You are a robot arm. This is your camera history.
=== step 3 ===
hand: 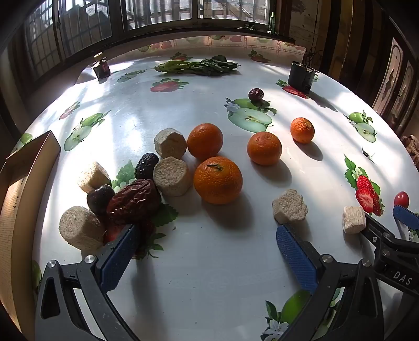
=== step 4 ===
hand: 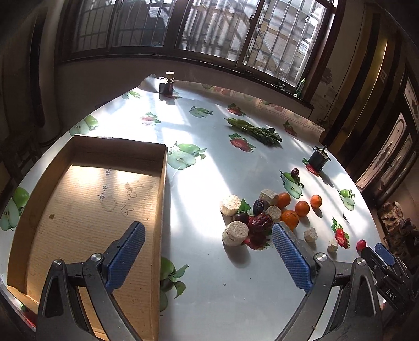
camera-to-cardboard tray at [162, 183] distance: 8.7 inches
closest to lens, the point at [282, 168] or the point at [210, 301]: The point at [210, 301]
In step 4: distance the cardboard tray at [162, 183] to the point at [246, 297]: 7.7 inches
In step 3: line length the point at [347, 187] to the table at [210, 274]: 6.6 inches
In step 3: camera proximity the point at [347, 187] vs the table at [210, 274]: The table at [210, 274]
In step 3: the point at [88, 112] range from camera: 9.2 inches
